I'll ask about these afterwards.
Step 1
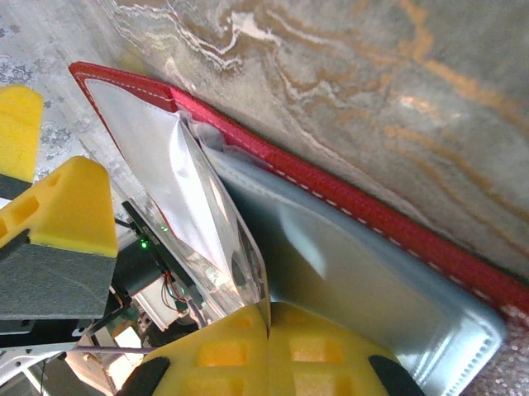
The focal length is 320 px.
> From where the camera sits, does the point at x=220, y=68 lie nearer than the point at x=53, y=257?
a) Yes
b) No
a
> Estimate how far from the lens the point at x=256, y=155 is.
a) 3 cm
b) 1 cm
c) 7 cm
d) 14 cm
c
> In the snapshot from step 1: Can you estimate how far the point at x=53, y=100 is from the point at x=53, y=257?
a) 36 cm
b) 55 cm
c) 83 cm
b
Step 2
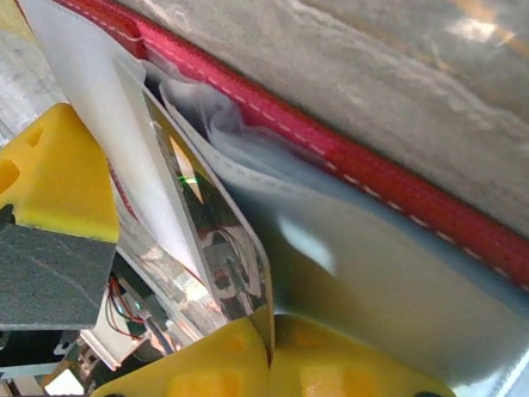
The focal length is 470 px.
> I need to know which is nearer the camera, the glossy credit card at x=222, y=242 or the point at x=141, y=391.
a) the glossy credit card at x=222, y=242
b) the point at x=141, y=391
b
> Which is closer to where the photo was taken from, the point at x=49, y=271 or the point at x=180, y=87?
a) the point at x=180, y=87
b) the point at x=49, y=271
a
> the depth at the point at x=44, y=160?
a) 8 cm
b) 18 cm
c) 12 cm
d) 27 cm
c
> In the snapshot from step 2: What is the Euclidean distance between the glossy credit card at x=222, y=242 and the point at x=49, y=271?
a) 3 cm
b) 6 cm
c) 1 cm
b
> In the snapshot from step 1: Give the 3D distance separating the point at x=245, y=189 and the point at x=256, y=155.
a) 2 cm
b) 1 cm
b
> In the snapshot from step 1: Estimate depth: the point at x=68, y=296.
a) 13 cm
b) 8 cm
a
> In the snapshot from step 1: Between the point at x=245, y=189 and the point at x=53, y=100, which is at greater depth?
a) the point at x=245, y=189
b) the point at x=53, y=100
b
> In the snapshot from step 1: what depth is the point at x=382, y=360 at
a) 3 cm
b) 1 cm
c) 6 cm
c
